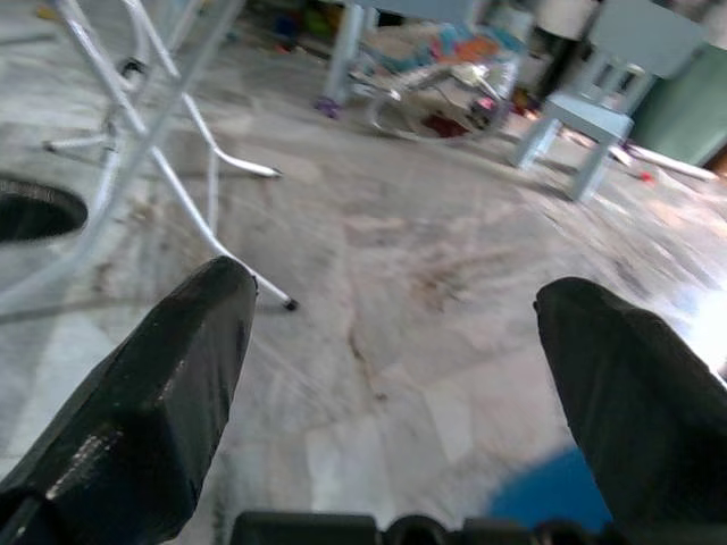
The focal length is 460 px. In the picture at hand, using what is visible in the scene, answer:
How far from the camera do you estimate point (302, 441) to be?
0.873m

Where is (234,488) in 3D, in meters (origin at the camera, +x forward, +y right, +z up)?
(0.793, -0.225, -0.377)

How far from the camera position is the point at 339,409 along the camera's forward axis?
3.055 feet

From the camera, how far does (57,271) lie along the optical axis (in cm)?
89.1

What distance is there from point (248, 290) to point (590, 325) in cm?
6.6

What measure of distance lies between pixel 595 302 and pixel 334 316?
39.68 inches

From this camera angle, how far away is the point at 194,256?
111.0 cm

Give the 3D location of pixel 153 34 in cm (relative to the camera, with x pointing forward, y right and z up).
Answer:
(81.1, -37.3, 41.4)

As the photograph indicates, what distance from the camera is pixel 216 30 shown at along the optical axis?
2.263ft

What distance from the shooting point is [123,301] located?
3.234 ft

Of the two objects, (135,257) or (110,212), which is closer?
(110,212)

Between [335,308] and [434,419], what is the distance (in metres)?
0.334

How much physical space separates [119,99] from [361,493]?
795 millimetres

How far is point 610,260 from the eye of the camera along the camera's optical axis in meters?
1.523

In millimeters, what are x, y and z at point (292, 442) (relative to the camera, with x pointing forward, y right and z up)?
(867, -136, -324)

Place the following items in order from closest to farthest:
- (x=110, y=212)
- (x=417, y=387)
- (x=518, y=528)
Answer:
1. (x=518, y=528)
2. (x=110, y=212)
3. (x=417, y=387)

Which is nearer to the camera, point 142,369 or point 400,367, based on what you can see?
point 142,369

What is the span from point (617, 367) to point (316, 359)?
94.7 centimetres

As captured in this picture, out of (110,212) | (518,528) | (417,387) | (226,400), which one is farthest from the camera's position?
(417,387)

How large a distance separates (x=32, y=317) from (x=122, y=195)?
337 mm

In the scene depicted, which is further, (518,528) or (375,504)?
(375,504)

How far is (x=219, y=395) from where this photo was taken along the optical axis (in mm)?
81

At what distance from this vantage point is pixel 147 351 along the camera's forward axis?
0.064m
